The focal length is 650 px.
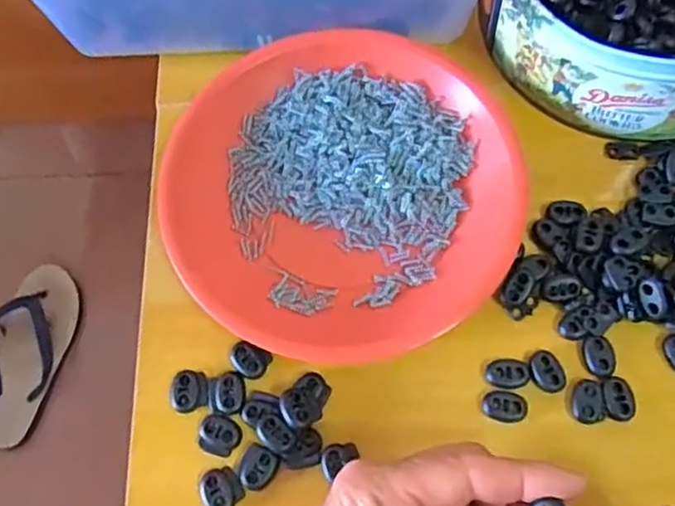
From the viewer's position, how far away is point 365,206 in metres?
0.367

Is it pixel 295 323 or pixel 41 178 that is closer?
pixel 295 323

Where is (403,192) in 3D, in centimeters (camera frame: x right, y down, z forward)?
(3.7, -3.5, 36.8)

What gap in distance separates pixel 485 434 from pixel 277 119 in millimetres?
211

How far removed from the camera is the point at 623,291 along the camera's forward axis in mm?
338

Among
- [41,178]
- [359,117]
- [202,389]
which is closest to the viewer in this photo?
[202,389]

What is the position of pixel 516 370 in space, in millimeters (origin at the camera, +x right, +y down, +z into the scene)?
(92, 61, 335)

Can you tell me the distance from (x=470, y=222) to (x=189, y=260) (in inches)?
6.07

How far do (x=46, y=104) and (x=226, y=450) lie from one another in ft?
2.760

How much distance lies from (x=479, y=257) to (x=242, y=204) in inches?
5.42

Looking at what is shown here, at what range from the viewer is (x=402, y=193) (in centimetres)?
36.8

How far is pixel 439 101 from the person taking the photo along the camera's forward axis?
14.95 inches

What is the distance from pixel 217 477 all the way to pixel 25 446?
23.99 inches

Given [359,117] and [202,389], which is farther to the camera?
[359,117]

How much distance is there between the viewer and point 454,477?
10.08 inches

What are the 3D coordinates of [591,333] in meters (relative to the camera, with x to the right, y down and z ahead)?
(0.132, 0.042, 0.339)

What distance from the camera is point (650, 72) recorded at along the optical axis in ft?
1.067

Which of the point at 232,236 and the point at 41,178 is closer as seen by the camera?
the point at 232,236

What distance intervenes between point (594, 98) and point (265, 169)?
0.616 feet

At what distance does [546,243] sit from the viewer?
1.165ft

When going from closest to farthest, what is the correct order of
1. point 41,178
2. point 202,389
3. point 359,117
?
1. point 202,389
2. point 359,117
3. point 41,178

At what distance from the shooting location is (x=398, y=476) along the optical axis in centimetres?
25.7

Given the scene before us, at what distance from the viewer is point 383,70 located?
1.278 ft
